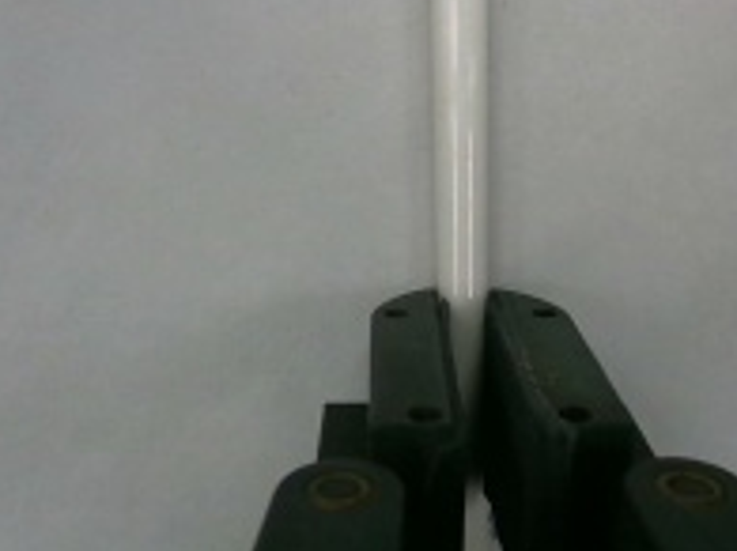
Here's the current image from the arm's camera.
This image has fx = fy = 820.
### Is distance camera to the white chopstick near <459, 77> smaller than 150 mm? Return a boolean.
true

### What's the z-distance of pixel <440, 35> from the camera?
105 mm

### distance from the white chopstick near <459, 77> to pixel <62, 367>?
65 mm

### How far does pixel <62, 367> lie from the point of view of this shot?
110 mm

### What's the range from the camera to pixel <432, 277>?
106 mm

### distance camera pixel <410, 179>
107 mm

